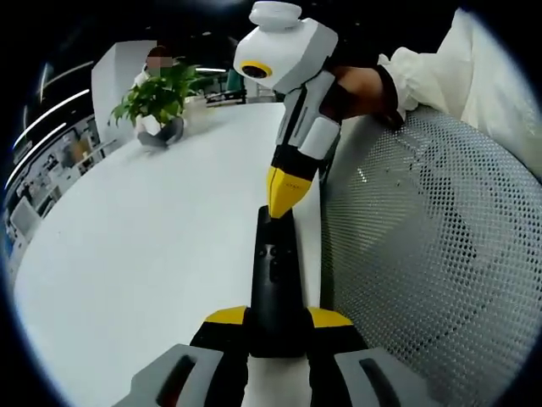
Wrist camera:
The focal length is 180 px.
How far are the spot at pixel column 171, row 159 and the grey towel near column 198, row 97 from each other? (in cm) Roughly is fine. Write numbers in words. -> No grey towel in view
What's the depth to the leafy green potted plant? (in cm) Roughly is fine. Write numbers in words. -> Forty centimetres
So how far is the spot at pixel column 386, row 185 from the large white table near column 145, row 254? (in cm) Roughly is fine. Write numbers in words. -> Twenty-six centimetres
